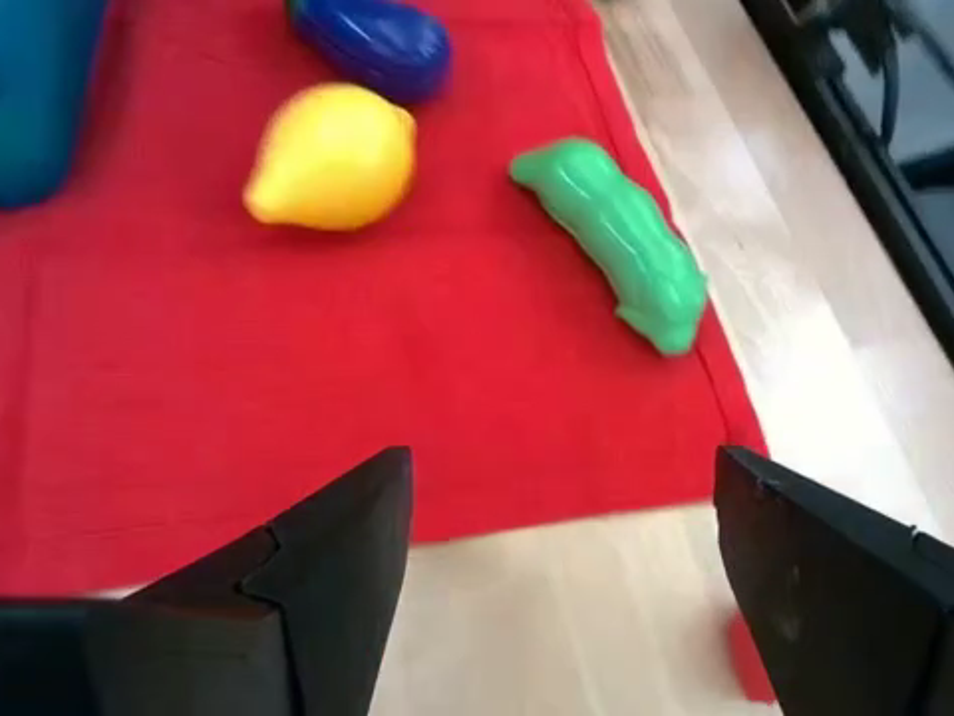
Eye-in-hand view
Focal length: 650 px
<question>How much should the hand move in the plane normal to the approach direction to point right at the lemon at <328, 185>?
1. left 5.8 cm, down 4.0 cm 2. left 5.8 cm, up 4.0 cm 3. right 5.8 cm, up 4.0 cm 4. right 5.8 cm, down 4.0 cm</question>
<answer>2.</answer>
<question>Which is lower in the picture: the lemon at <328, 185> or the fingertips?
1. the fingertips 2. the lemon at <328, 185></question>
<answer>1.</answer>
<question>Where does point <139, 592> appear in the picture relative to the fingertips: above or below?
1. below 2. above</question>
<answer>1.</answer>
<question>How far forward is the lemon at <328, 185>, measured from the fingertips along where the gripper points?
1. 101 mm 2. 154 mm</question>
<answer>1.</answer>
